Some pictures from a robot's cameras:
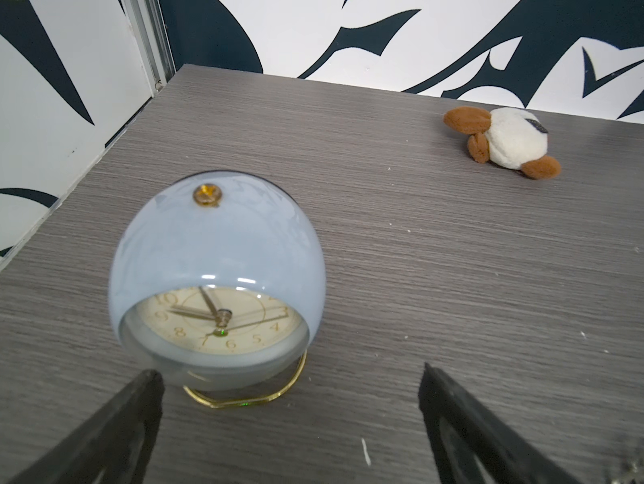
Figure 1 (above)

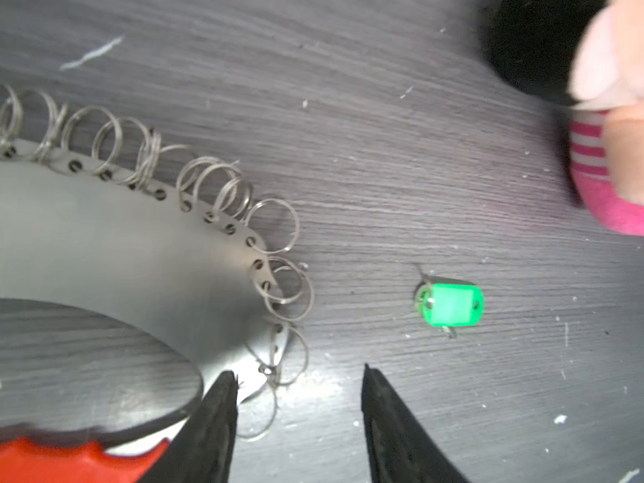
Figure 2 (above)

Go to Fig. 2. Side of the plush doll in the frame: right.
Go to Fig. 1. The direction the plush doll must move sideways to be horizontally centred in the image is left.
